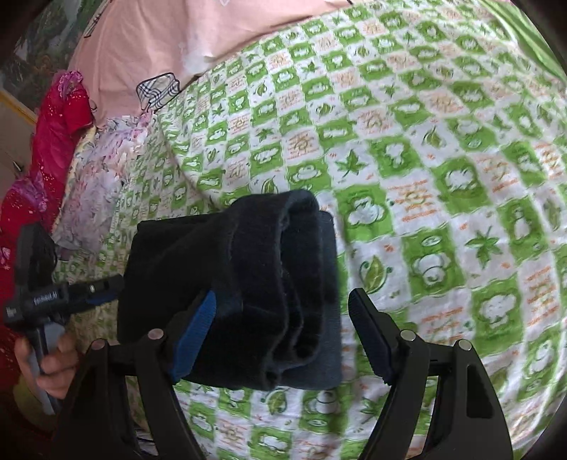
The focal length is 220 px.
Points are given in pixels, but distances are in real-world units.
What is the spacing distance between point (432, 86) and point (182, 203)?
13.79 inches

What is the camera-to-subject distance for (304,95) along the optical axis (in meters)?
0.240

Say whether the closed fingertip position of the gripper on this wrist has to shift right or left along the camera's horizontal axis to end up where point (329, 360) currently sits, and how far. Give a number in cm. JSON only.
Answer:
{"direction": "right", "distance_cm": 2.8}

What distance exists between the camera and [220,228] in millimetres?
133

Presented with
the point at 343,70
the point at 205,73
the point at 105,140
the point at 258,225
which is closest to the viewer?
the point at 258,225

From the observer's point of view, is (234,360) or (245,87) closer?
(234,360)

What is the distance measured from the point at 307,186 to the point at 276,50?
0.277 metres

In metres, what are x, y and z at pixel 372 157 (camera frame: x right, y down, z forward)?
(0.077, -0.064, 0.165)

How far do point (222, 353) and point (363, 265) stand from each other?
0.353 feet

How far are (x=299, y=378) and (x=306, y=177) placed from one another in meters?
0.161

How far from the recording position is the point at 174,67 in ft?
1.141

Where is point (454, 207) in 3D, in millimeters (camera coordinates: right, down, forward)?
(122, -18, 116)

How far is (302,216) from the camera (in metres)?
0.136

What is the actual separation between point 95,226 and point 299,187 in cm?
52.8

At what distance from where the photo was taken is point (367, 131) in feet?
0.582

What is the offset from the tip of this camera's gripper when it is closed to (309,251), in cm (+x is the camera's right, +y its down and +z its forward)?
(1.6, -2.5, 0.2)

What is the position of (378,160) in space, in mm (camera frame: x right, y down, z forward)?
(81, -61, 162)

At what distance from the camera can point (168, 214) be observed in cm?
29.9

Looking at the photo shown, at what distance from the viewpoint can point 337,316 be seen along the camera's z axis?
129 mm

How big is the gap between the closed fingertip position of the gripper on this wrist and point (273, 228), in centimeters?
4.1

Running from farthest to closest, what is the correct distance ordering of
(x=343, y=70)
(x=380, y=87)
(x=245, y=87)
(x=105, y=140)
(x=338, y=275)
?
1. (x=105, y=140)
2. (x=245, y=87)
3. (x=343, y=70)
4. (x=380, y=87)
5. (x=338, y=275)

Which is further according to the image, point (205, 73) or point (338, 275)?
point (205, 73)

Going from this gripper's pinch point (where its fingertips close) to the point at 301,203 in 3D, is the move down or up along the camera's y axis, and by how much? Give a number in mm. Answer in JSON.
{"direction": "up", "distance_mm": 55}

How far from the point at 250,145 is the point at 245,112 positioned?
7.9 centimetres

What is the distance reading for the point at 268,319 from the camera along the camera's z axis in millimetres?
109

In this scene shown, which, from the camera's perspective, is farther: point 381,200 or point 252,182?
point 252,182

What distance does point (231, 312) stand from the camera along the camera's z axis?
0.378ft
